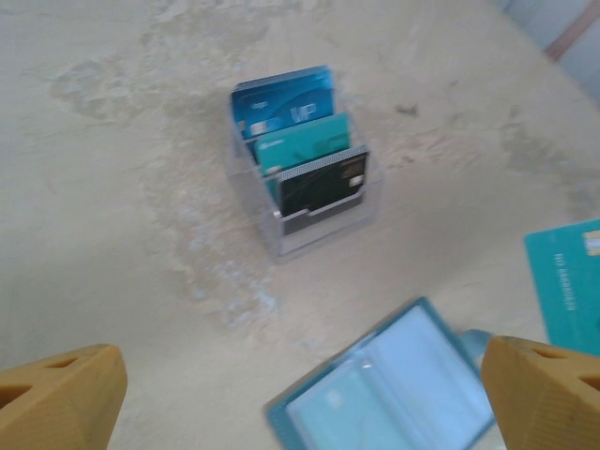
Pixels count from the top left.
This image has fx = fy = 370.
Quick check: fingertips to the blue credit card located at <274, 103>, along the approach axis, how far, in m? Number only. 0.230
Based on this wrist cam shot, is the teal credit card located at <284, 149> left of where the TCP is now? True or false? True
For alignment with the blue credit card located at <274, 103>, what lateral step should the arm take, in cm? 2.0 to the left
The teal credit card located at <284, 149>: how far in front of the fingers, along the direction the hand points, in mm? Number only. 214
